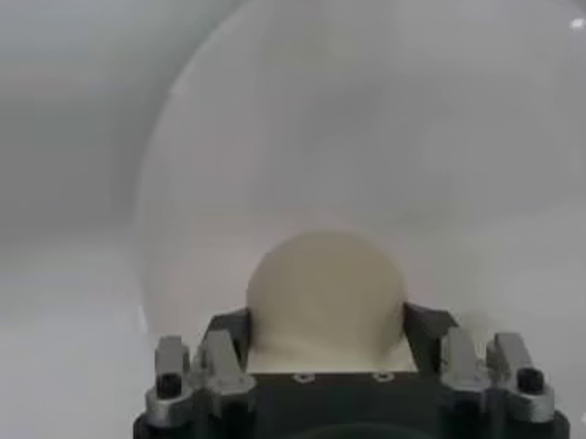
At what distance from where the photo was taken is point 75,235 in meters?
0.283

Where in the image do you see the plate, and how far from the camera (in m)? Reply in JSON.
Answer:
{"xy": [437, 130], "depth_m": 0.306}

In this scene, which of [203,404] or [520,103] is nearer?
[203,404]

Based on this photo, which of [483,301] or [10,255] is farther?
[483,301]

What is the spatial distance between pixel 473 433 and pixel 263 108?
0.639ft

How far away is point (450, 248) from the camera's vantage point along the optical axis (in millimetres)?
315

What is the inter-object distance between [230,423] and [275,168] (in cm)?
16.7

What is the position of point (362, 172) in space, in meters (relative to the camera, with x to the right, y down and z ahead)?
(0.038, -0.026, 0.302)

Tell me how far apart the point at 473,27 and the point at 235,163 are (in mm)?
154

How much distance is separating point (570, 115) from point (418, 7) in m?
0.111

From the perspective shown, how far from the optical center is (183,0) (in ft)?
0.924

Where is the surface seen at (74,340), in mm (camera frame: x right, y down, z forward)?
(-112, 62, 286)

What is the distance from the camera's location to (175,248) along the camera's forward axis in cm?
28.9

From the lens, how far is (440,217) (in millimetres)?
312

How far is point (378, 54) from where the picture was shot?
0.294m

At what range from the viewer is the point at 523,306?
1.069 ft

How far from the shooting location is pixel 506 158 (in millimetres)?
315

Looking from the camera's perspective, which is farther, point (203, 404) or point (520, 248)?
point (520, 248)
